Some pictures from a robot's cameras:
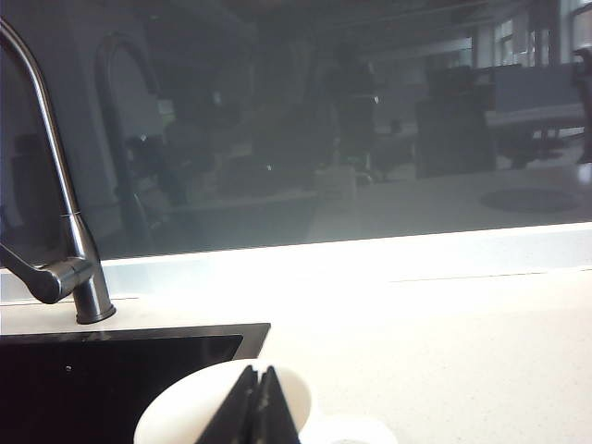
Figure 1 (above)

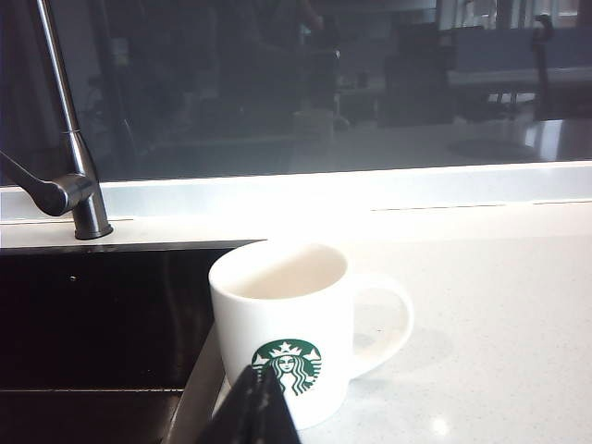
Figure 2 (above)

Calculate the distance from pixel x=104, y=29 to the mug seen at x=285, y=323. Around 20.6 inches, point to point.
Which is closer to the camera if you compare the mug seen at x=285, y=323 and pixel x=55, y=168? The mug seen at x=285, y=323 sits closer.
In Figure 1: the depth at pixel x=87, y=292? It's roughly 21.3 inches from the lens.
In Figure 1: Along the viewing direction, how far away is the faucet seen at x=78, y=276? It's about 20.3 inches away.
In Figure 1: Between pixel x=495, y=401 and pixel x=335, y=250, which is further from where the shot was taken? That's pixel x=335, y=250.
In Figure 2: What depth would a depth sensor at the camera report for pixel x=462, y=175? The camera is 23.2 inches from pixel x=462, y=175.
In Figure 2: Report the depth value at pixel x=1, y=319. The camera is 16.2 inches from pixel x=1, y=319.
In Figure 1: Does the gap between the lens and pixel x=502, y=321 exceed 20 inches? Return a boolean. False
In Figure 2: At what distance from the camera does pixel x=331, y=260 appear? The depth is 10.7 inches.
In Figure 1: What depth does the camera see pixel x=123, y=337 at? Around 19.1 inches.
